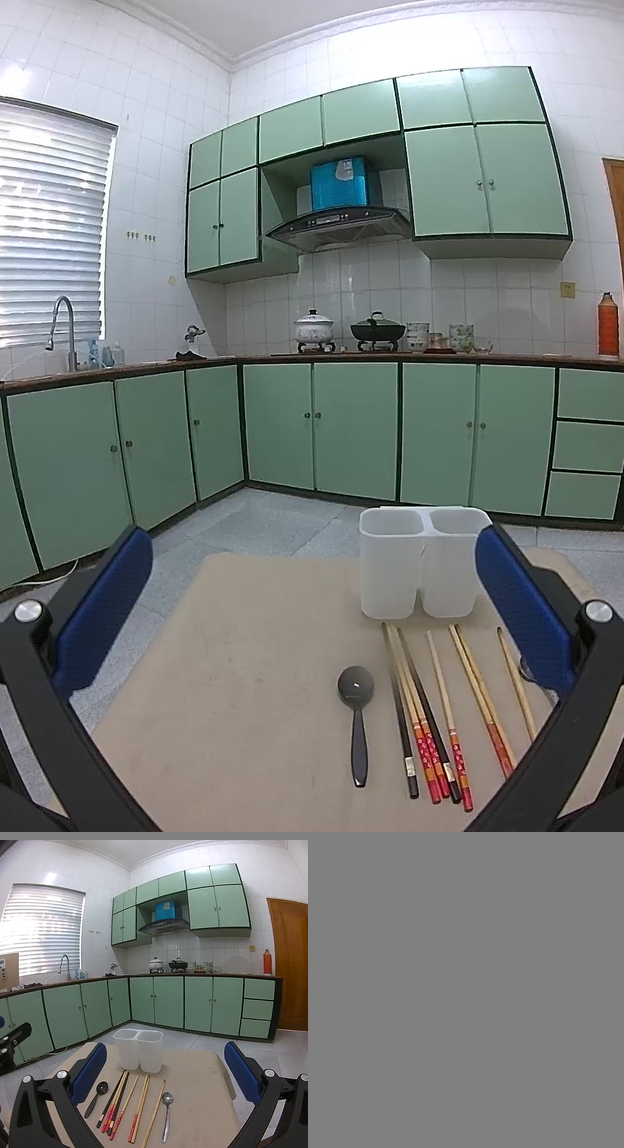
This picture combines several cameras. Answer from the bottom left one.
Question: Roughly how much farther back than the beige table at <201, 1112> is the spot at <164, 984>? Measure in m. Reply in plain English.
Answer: Around 1.72m, I think.

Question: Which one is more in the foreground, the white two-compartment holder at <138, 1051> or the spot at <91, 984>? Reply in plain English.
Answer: The white two-compartment holder at <138, 1051>, it seems.

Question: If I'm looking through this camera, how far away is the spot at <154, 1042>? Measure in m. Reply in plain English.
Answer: About 0.39m.

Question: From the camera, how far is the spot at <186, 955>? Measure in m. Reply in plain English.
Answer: That's 2.29m.

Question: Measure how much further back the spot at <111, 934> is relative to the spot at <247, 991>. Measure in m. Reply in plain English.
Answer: Around 1.22m, I think.

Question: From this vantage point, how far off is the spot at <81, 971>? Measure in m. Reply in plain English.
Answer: About 2.11m.

